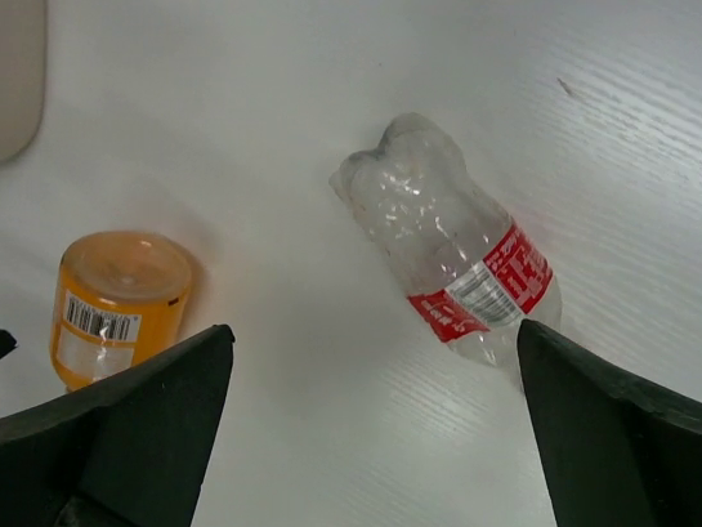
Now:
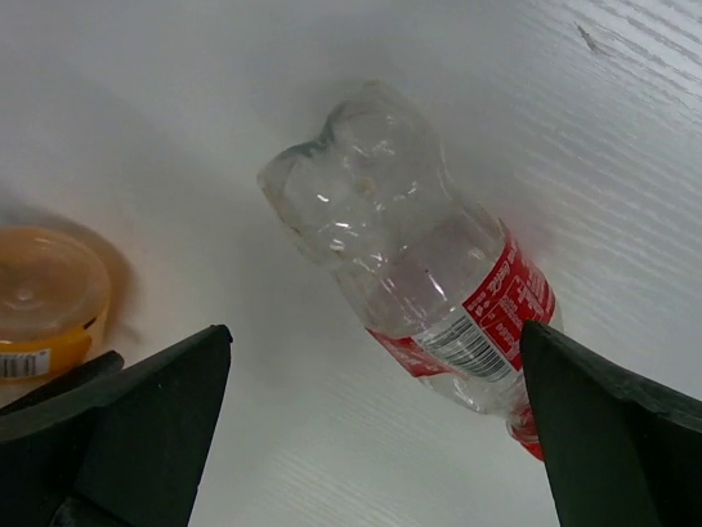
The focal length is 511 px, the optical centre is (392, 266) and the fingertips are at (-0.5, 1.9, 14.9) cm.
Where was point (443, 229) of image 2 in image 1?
[466, 210]
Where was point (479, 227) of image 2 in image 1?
[492, 210]
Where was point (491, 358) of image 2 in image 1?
[505, 303]
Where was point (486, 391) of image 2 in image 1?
[502, 338]
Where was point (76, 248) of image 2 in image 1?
[169, 251]
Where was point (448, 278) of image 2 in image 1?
[470, 246]
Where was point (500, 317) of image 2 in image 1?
[510, 272]
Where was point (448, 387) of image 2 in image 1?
[472, 346]
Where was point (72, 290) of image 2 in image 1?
[162, 278]
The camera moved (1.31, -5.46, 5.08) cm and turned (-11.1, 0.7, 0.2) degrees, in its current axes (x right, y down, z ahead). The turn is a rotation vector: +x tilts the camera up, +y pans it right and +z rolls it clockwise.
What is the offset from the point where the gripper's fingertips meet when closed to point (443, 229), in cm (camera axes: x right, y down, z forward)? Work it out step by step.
Same point in image 1: (466, 210)
Lens distortion: small
With the camera's turn undone = (466, 210) rotated by (11.1, -0.7, -0.2) degrees = (462, 106)
Parallax in y = 106 − 229 = -123 px
Pixels from centre = 106 − 266 = -160 px
Depth = (focal length × move down − pixels from centre × move ahead) ÷ parallax = (511 × (-5.46) − (-160) × 5.08) ÷ (-123) = (-2790.06 − (-812.8)) ÷ (-123) = -1977.26 ÷ (-123) = 16.1 cm
Right of the camera = (x − centre x) × depth ÷ focal length = (443 − 392) × 16.1 ÷ 511 = 1.6 cm
Down from the camera = (y − centre y) × depth ÷ focal length = (229 − 266) × 16.1 ÷ 511 = -1.2 cm
From the fingertips = (right, down, depth) − fingertips = (1.6, -1.2, 16.1) − (-0.5, 1.9, 14.9) = (2.1, -3.1, 1.2) cm
Is that point where the fingertips would close? no
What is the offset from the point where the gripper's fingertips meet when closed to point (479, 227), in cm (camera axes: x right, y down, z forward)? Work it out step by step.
Same point in image 1: (492, 210)
Lens distortion: small
With the camera's turn undone = (492, 210) rotated by (11.1, -0.7, -0.2) degrees = (489, 106)
Parallax in y = 106 − 227 = -121 px
Pixels from centre = 106 − 266 = -160 px
Depth = (focal length × move down − pixels from centre × move ahead) ÷ parallax = (511 × (-5.46) − (-160) × 5.08) ÷ (-121) = (-2790.06 − (-812.8)) ÷ (-121) = -1977.26 ÷ (-121) = 16.3 cm
Right of the camera = (x − centre x) × depth ÷ focal length = (479 − 392) × 16.3 ÷ 511 = 2.8 cm
Down from the camera = (y − centre y) × depth ÷ focal length = (227 − 266) × 16.3 ÷ 511 = -1.2 cm
From the fingertips = (right, down, depth) − fingertips = (2.8, -1.2, 16.3) − (-0.5, 1.9, 14.9) = (3.3, -3.1, 1.4) cm
Is that point where the fingertips would close? no
